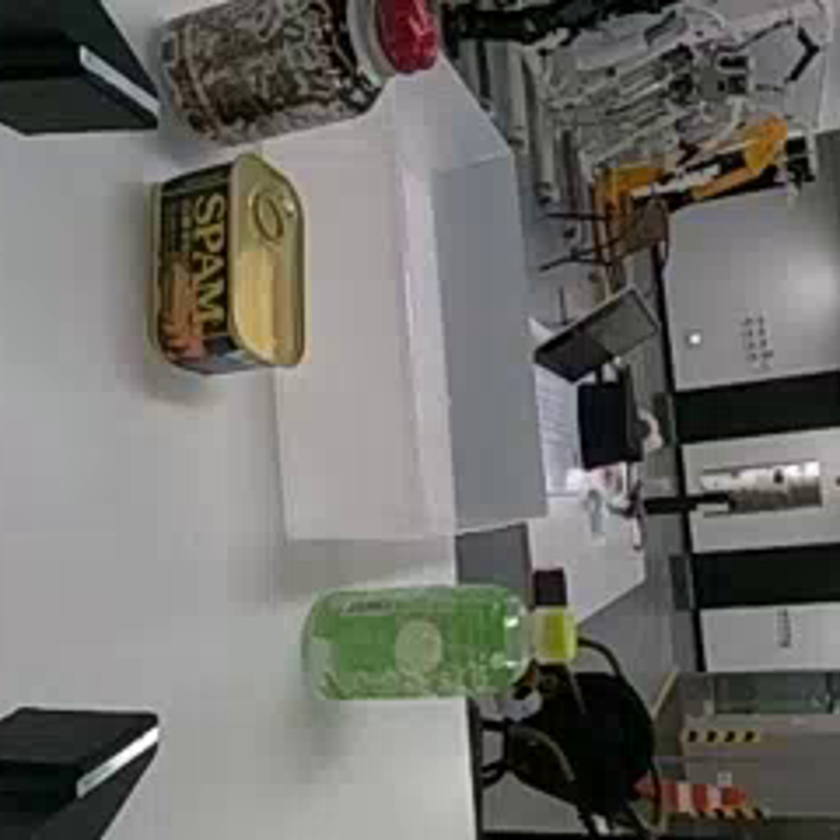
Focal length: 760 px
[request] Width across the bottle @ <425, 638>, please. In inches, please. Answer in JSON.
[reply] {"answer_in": 2.3}
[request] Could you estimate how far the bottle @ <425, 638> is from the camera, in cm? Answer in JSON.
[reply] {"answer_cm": 42.5}
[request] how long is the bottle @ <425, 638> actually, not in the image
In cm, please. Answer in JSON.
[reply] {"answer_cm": 15.5}
